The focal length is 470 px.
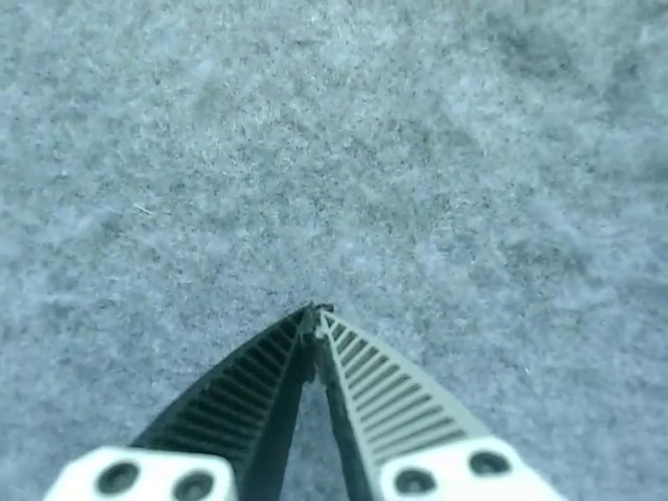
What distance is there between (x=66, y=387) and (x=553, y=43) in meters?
0.17

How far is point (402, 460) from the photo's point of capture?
7.3 centimetres

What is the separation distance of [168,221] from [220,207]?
1.6 centimetres

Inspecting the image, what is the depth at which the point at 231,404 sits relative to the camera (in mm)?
92

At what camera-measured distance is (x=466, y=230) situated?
5.31 inches

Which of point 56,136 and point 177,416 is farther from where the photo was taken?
point 56,136

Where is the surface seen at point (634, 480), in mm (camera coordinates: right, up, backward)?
(81, -62, -126)

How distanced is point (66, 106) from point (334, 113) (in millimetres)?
82

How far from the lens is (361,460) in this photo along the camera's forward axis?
0.260 feet

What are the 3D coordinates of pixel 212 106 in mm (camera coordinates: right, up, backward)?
(-37, 43, -141)

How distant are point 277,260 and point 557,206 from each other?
0.08 meters

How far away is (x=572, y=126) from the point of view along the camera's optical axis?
0.446 feet

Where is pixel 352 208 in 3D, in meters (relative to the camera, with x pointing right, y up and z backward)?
(0.005, 0.012, -0.137)

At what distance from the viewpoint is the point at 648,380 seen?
0.423 feet

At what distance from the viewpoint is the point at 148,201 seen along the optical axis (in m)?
0.14

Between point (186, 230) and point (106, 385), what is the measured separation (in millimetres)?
50

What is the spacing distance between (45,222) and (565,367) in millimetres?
155

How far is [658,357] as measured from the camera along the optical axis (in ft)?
0.42

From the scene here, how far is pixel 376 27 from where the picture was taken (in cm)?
14.1

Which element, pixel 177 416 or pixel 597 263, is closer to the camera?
pixel 177 416
